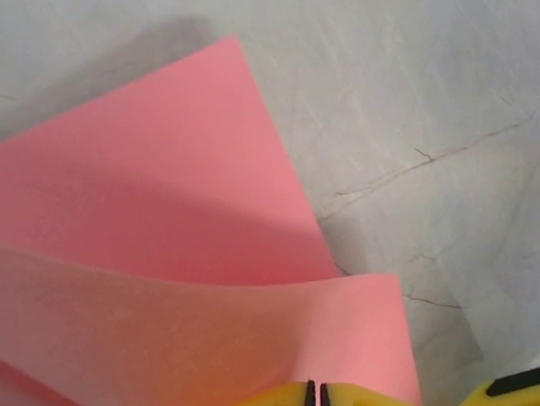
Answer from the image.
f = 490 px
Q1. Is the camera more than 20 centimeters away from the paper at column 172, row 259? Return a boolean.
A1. false

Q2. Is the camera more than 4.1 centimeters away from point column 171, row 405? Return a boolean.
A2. true

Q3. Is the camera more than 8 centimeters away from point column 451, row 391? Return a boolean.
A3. true

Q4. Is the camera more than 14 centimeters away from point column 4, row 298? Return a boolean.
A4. false

